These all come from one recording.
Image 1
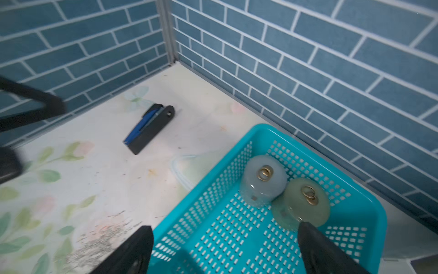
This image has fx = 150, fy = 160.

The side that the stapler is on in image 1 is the left.
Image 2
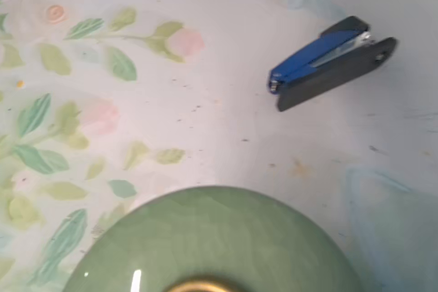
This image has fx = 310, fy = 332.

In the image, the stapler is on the right.
